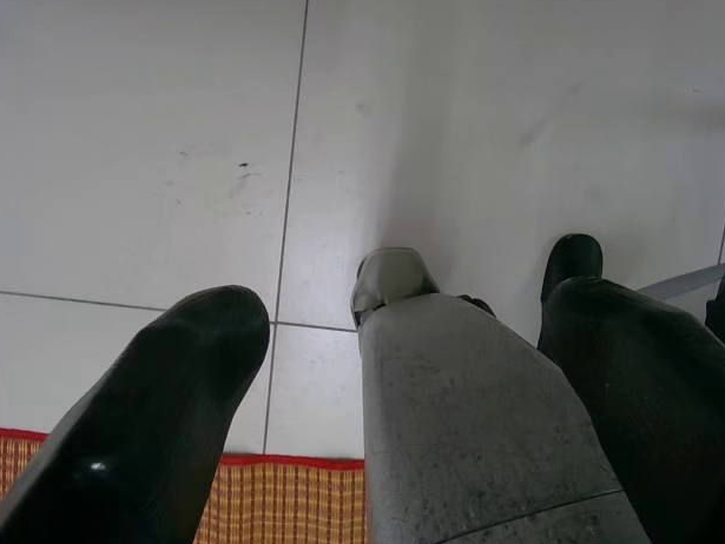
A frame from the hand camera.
**Question:** I want to know how far the surface at (213, 294) is from the camera. Report lengths in mm. Tell me briefly.
**Answer:** Estimated at 93 millimetres.

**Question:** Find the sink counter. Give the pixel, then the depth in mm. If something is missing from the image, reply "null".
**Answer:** null

**Question:** If I'm looking through this camera, how far away is the red-and-yellow woven mat seen at (282, 505)? Report lengths in mm. Tell me briefly. If something is missing from the image, reply "null".
**Answer:** Somewhere near 678 millimetres.

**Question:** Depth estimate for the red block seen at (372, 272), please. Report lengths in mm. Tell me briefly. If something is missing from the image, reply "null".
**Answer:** null

